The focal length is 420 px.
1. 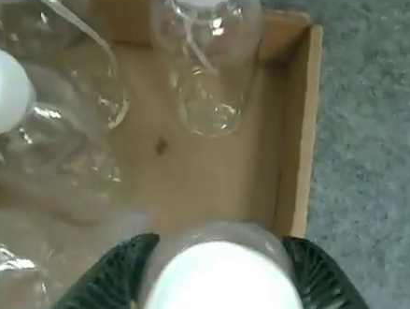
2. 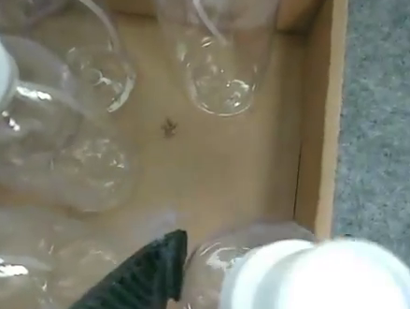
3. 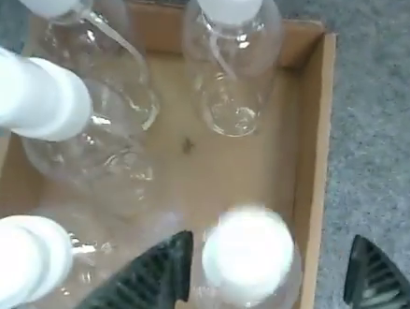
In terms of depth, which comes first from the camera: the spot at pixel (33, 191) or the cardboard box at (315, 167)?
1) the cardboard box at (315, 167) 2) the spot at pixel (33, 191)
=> 1) the cardboard box at (315, 167)
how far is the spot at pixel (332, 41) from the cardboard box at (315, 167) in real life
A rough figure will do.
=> 3 inches
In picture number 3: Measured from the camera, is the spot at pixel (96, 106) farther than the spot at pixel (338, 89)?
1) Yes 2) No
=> 2) No
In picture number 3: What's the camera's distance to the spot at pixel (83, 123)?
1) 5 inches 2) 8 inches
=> 1) 5 inches
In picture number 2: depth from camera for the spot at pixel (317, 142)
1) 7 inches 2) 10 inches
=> 1) 7 inches
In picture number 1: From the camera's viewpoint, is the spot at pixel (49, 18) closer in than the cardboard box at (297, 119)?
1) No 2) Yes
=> 2) Yes
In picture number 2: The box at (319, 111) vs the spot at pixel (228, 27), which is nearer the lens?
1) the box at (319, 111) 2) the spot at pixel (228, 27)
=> 2) the spot at pixel (228, 27)
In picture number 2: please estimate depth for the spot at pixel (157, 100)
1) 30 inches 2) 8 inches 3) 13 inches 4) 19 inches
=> 2) 8 inches
